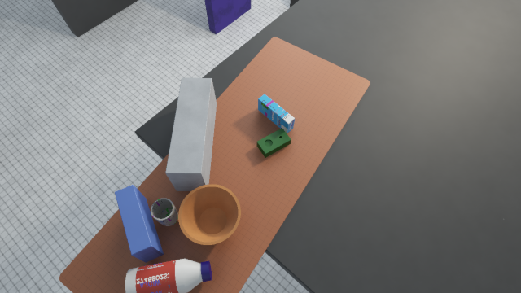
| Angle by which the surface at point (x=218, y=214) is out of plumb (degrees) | 89 |
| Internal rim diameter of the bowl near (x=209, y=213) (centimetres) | 9.5 |
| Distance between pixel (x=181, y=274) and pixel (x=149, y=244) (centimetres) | 6.8 |
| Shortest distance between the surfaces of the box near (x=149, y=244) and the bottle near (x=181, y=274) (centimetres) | 1.0 |
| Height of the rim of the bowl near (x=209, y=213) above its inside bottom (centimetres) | 4.5 |
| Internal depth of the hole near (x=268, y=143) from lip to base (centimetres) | 0.4 |
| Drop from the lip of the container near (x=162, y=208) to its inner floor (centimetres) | 4.6 |
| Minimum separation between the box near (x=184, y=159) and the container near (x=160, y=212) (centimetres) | 3.1 |
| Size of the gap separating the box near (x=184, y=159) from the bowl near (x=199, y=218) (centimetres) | 0.5 |
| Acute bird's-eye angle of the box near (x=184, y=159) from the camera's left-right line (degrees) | 89 |
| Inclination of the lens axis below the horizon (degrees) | 61 |
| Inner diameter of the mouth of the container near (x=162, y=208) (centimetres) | 3.4 |
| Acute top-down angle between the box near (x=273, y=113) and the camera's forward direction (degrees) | 46 |
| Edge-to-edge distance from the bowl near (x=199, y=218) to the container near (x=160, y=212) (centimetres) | 1.0 |
